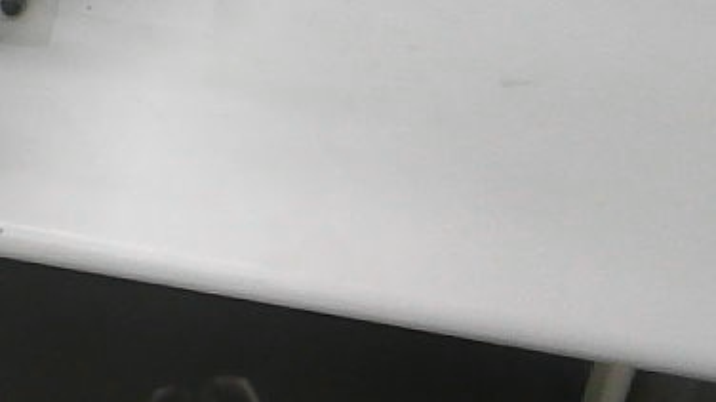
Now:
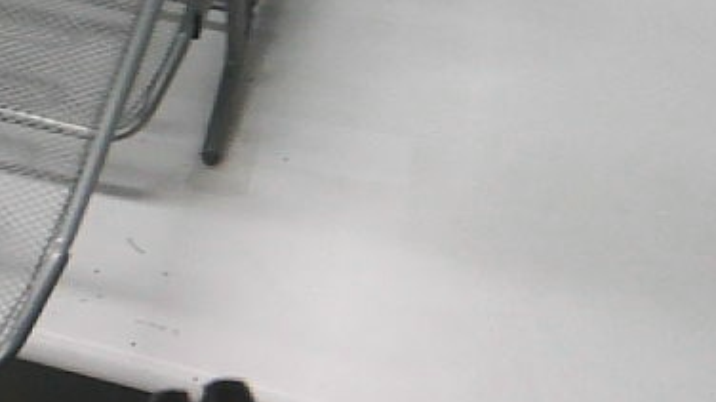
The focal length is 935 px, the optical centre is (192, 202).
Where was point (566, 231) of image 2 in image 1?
[365, 70]
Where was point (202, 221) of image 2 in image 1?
[3, 74]
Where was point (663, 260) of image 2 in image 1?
[454, 93]
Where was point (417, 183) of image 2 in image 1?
[223, 29]
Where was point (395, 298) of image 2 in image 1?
[201, 142]
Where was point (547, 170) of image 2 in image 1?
[348, 12]
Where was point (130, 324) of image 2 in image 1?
out of view
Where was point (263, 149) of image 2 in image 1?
out of view
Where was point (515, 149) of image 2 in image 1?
out of view
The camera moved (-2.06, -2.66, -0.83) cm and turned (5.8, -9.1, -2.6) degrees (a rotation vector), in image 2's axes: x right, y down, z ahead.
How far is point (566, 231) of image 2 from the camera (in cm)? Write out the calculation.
Match in image 1: (365, 70)
Lens distortion: small
Corrected for the turn = (365, 70) rotated by (-5.8, 9.1, 2.6) degrees = (526, 174)
Disparity in y = 174 − 231 = -57 px
Pixels from centre = 174 − 202 = -28 px
Depth = (focal length × move down − pixels from centre × move ahead) / disparity = (935 × (-2.66) − (-28) × (-0.83)) / (-57) = (-2487.1 − 23.24) / (-57) = -2510.34 / (-57) = 44.0 cm
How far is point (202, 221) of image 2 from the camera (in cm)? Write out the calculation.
Match in image 1: (3, 74)
Lens distortion: small
Corrected for the turn = (3, 74) rotated by (-5.8, 9.1, 2.6) degrees = (159, 166)
Disparity in y = 166 − 221 = -55 px
Pixels from centre = 166 − 202 = -36 px
Depth = (focal length × move down − pixels from centre × move ahead) / disparity = (935 × (-2.66) − (-36) × (-0.83)) / (-55) = (-2487.1 − 29.88) / (-55) = -2516.98 / (-55) = 45.8 cm
